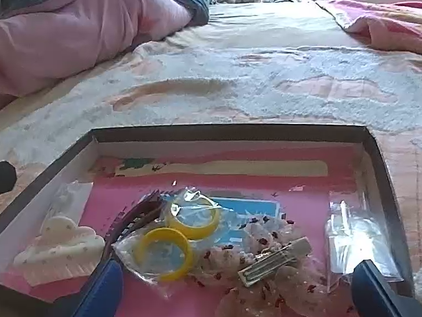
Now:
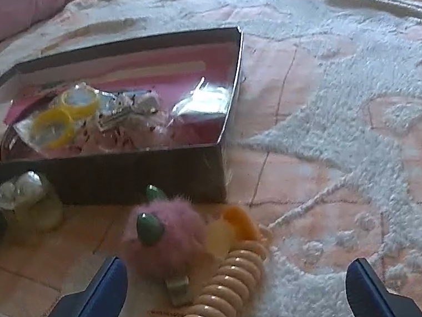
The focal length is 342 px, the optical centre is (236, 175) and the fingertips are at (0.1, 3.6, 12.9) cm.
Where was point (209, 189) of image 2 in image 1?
out of view
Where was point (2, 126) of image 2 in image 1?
[90, 231]
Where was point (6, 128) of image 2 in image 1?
[100, 244]
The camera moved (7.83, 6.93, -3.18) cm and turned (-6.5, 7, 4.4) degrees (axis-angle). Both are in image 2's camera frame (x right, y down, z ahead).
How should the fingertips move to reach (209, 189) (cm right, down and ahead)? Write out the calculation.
In image 1: out of view, so can't triangulate
Depth by eye ≈ 19.1 cm
Right of the camera = (x - centre x) * depth / focal length = (209 - 236) * 19.1 / 342 = -1.5 cm
Down from the camera = (y - centre y) * depth / focal length = (189 - 175) * 19.1 / 342 = 0.8 cm
From the fingertips = (right, down, depth) - fingertips = (-1.5, 0.8, 19.1) - (0.1, 3.6, 12.9) = (-1.6, -2.8, 6.2) cm
Between the fingers? no
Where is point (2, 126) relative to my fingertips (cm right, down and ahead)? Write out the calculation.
In image 1: (90, 231)
Lens distortion: too large to triangulate
Depth by eye ≈ 24.8 cm
Right of the camera ≈ -20.6 cm
Down from the camera ≈ -4.3 cm
From the fingertips = (right, down, depth) - fingertips = (-20.6, -4.3, 24.8) - (0.1, 3.6, 12.9) = (-20.7, -7.9, 11.9) cm
Between the fingers? no
